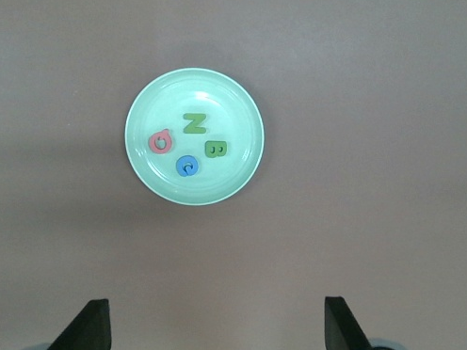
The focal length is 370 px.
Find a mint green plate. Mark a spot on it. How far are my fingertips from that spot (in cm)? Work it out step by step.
Where the fingertips would meet: pixel (217, 304), depth ≈ 16.4 cm
Mint green plate: pixel (194, 135), depth ≈ 54.2 cm
Forward = object depth − fingertip depth = 54.2 − 16.4 = 37.8 cm
Right of the fingertips ≈ -5.9 cm
Down from the fingertips ≈ -11.4 cm
Total distance = √(forward² + right² + down²) = √(37.8² + (-5.9)² + (-11.4)²) = 39.9 cm
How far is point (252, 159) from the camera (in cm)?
54.1
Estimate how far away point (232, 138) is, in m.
0.55
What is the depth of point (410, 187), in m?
0.59
